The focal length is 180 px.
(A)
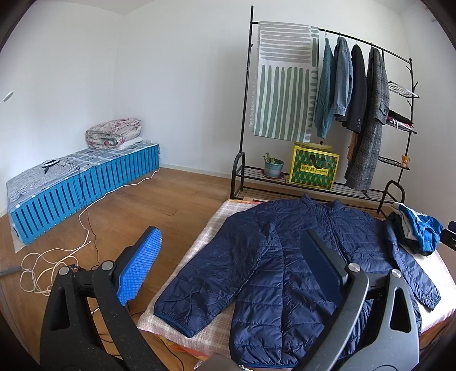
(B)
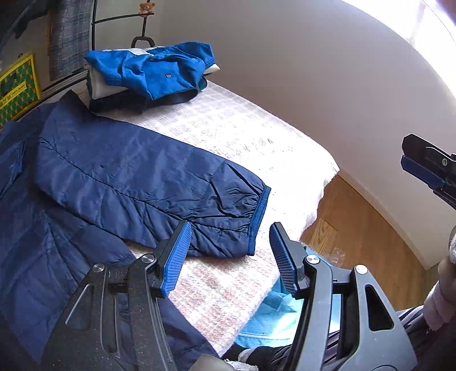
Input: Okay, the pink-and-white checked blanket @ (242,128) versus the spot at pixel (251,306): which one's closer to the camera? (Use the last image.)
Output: the spot at pixel (251,306)
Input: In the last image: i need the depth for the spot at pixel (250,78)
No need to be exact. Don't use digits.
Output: eighty-nine centimetres
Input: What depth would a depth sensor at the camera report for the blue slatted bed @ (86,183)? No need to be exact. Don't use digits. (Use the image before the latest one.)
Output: one hundred eleven centimetres
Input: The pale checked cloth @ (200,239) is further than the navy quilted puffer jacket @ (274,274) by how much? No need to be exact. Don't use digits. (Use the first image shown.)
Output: seventeen centimetres
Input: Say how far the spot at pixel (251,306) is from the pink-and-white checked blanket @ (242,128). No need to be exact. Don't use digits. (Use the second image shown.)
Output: thirty-one centimetres
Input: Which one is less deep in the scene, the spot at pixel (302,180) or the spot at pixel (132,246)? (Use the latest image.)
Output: the spot at pixel (132,246)
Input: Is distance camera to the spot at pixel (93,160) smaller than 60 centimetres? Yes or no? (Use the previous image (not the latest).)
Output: no
